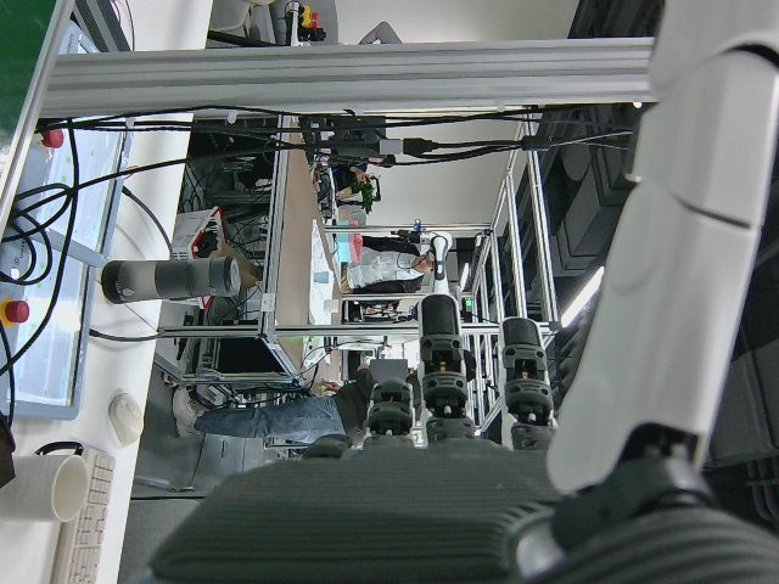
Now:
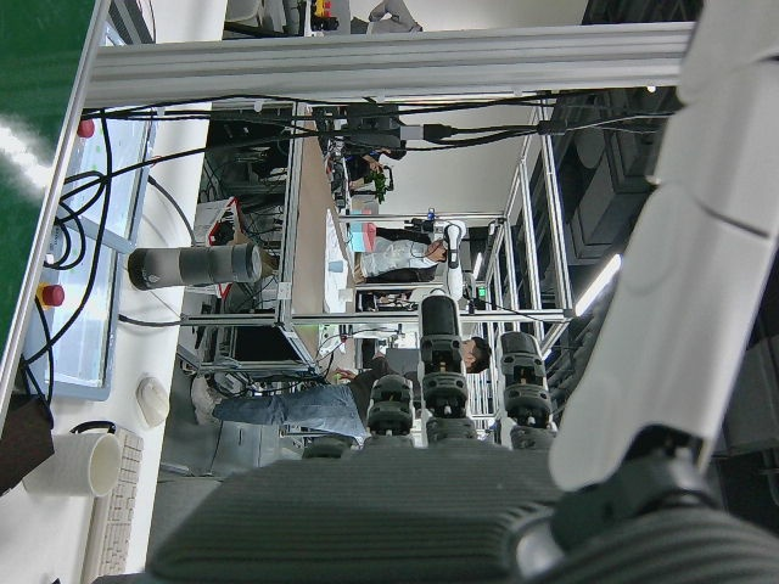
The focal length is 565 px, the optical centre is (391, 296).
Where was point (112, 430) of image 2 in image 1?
[79, 451]
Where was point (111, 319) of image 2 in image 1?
[81, 334]
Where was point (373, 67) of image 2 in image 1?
[351, 79]
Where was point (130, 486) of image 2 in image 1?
[100, 507]
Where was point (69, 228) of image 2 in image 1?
[35, 240]
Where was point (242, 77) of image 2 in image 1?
[215, 87]
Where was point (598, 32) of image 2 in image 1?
[582, 46]
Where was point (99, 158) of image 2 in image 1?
[68, 169]
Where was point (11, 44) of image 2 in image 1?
out of view
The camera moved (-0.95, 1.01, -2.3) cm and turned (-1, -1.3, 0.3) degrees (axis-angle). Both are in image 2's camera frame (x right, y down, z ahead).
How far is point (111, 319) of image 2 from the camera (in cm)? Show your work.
In image 1: (81, 334)
Lens distortion: small
With the camera's turn undone = (81, 334) rotated by (1, 1.3, -0.3) degrees = (98, 325)
Shift in x = 98 - 111 = -13 px
Pixels from centre = 98 - 391 = -293 px
Depth = (focal length × move right - pixels from centre × move ahead) / shift = (565 × (-0.95) - (-293) × (-2.3)) / (-13) = (-536.75 - 673.9) / (-13) = -1210.65 / (-13) = 93.1 cm
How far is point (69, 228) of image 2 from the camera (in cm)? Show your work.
In image 1: (35, 240)
Lens distortion: small
With the camera's turn undone = (35, 240) rotated by (1, 1.3, -0.3) degrees = (52, 233)
Shift in x = 52 - 69 = -17 px
Pixels from centre = 52 - 391 = -339 px
Depth = (focal length × move right - pixels from centre × move ahead) / shift = (565 × (-0.95) - (-339) × (-2.3)) / (-17) = (-536.75 - 779.7) / (-17) = -1316.45 / (-17) = 77.4 cm
